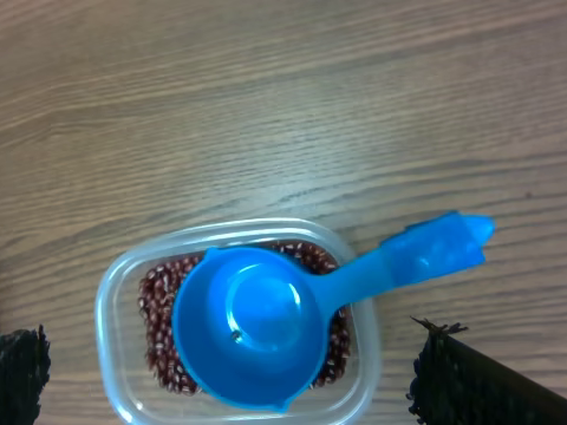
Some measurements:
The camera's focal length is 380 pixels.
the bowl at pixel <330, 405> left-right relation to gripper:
right
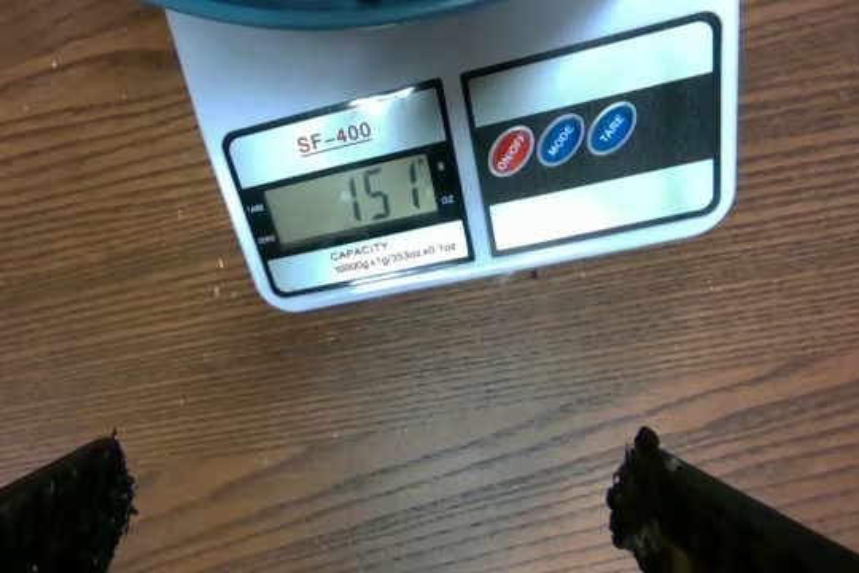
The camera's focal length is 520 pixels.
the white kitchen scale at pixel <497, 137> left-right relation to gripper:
right
